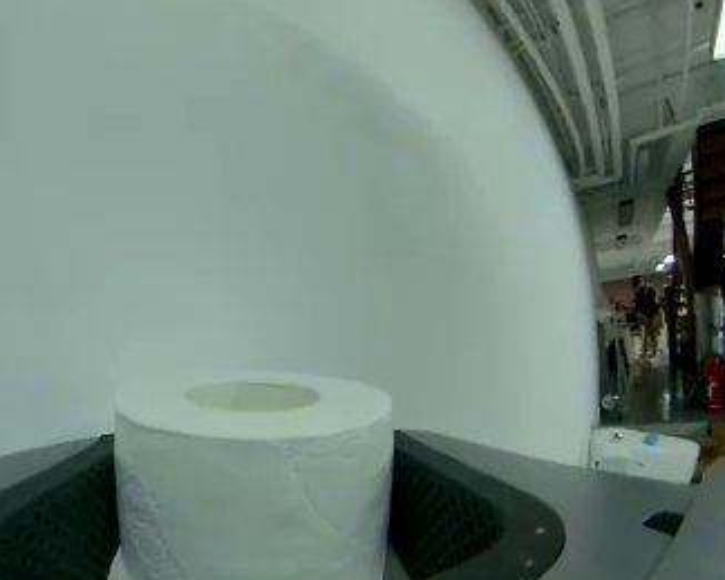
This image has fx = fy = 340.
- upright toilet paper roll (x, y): (253, 563)
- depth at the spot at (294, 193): 7.4 inches
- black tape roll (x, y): not in the image
